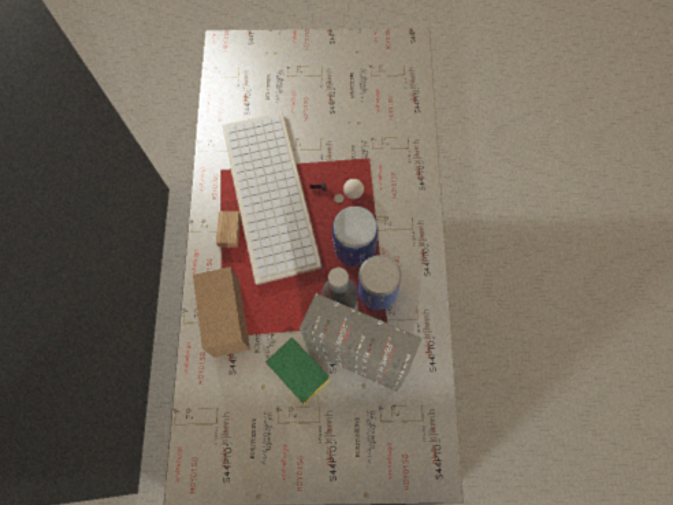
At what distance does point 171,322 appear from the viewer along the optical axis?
1.974 m

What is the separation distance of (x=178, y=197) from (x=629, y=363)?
5.362 ft

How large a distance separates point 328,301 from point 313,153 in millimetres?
432

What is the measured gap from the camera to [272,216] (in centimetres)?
116.1

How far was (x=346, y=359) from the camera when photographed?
37.86 inches

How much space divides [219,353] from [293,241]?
25.1 cm

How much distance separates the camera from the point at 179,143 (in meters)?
2.203

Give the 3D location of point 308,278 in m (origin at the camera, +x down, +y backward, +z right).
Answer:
(0.050, -1.134, -0.054)

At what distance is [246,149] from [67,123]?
47.7cm

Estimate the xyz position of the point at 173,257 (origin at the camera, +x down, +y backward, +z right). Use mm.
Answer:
(19, -2050, -565)

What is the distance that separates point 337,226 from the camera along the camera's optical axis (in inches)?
41.18

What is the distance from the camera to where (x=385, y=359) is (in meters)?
0.868

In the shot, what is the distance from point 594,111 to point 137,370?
185.8 cm

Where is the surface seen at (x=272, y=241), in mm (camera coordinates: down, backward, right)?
(-21, -1143, -123)

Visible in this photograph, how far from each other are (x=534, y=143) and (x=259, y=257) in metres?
1.418

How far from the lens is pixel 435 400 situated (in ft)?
3.452

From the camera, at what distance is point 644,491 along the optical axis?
5.756ft

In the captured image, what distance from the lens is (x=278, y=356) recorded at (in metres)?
1.055
